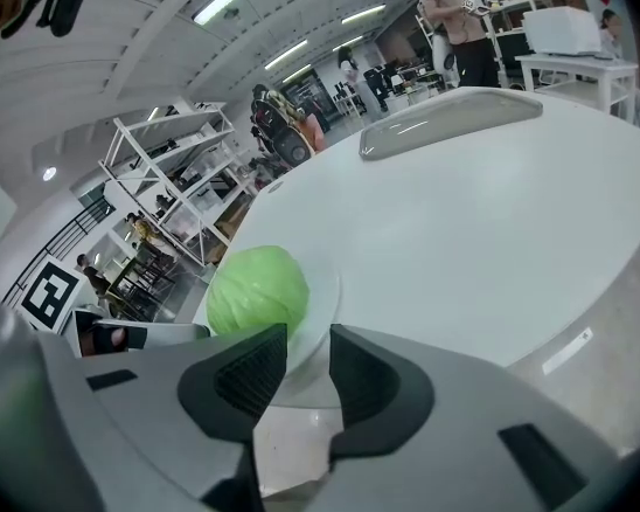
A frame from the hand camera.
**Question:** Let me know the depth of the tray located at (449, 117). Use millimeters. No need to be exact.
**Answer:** 242mm

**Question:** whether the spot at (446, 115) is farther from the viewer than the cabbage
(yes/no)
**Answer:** Yes

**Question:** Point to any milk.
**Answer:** No milk in view, so I can't say.

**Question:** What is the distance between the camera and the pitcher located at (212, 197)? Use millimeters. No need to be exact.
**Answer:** I can't see the pitcher here.

